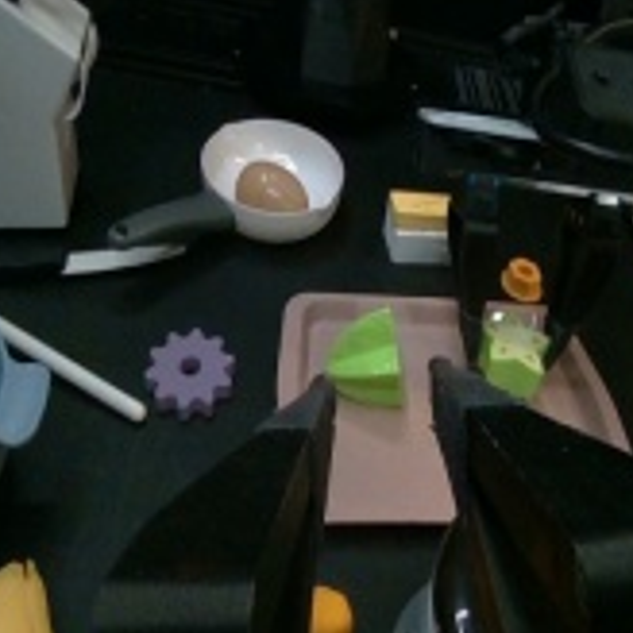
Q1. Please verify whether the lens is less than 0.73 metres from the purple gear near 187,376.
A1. yep

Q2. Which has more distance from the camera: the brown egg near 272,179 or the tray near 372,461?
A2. brown egg

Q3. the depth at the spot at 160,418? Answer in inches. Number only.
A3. 14.3

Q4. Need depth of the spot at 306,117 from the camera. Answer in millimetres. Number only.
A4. 603

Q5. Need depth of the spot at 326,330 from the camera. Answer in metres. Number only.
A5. 0.425

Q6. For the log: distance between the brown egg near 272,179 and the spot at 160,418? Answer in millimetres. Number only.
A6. 174

